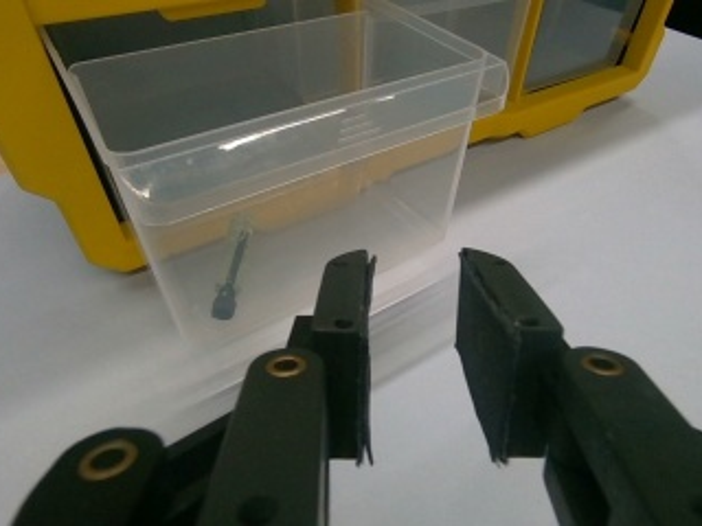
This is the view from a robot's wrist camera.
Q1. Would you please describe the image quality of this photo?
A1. Slightly soft and grainy.

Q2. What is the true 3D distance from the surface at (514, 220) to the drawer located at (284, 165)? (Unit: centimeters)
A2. 17.2 centimetres.

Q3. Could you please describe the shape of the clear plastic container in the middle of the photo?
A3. It is roughly a rectangular box with an open top.

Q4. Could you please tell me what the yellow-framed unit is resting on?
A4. The yellow-framed unit is resting on a white surface.

